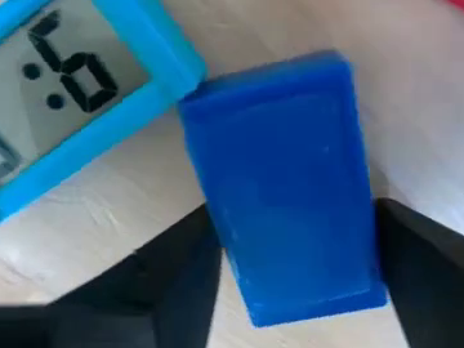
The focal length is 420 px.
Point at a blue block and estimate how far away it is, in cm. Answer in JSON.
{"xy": [271, 116], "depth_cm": 8.4}
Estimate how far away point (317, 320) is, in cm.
12.8
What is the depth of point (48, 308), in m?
0.035
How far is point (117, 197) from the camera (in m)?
0.109
